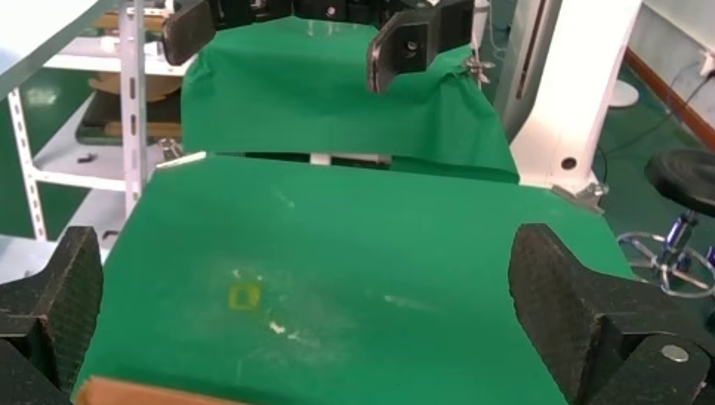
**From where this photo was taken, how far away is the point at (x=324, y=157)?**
146.3 cm.

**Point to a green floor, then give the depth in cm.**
(x=666, y=129), 325.1 cm

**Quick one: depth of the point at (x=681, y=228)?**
203.1 cm.

